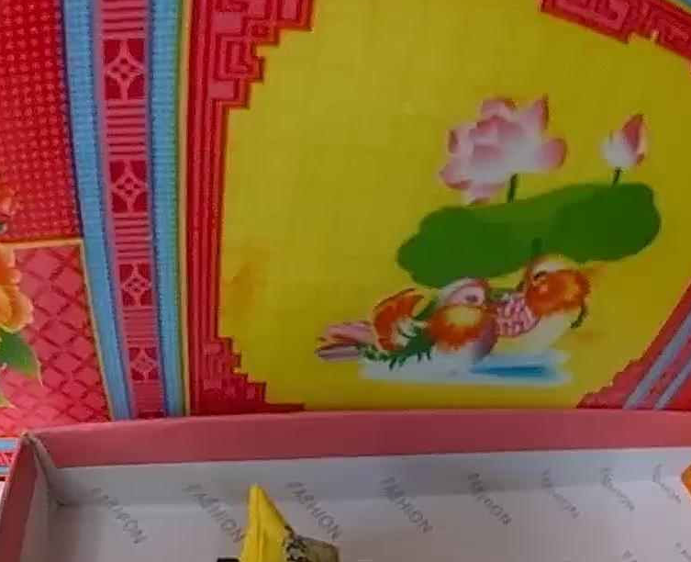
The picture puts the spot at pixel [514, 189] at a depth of 4 inches.
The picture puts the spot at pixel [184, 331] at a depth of 5 inches.
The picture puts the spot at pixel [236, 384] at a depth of 5 inches.
